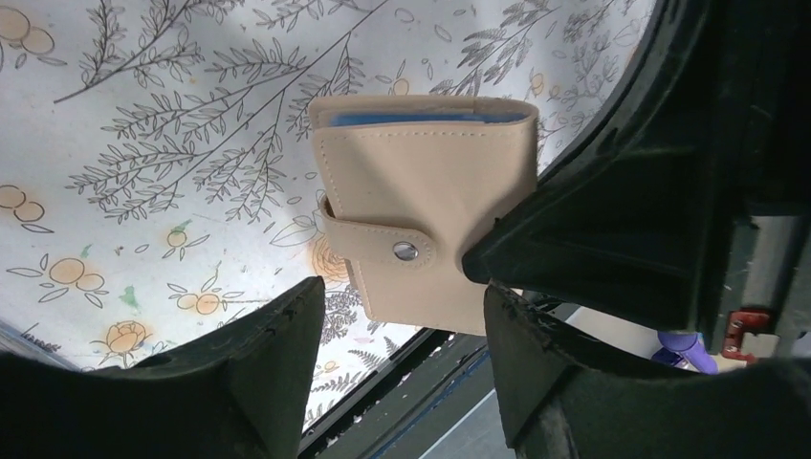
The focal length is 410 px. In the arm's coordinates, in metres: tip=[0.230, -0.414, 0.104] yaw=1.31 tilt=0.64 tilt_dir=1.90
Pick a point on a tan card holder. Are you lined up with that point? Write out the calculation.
Tan card holder: pixel (424, 179)
Spot straight below the gripper: (370, 254)
Gap right in the image ≈ 0.014 m
Gap up in the image ≈ 0.036 m
Image right, in the arm's axes = (cos(yaw), sin(yaw)) = (cos(1.31), sin(1.31)) = (0.258, 0.966)
Image up, in the arm's axes = (-sin(yaw), cos(yaw)) = (-0.966, 0.258)
Move = gap right · image right + gap up · image up = 0.014 · (0.258, 0.966) + 0.036 · (-0.966, 0.258) = (-0.031, 0.023) m
New position = tip + move = (0.230, -0.414) + (-0.031, 0.023) = (0.199, -0.391) m
Distance to move = √((-0.031)² + 0.023²) = 0.039 m
Lined up (within 0.02 m)? 0.039 ≥ 0.02, so no
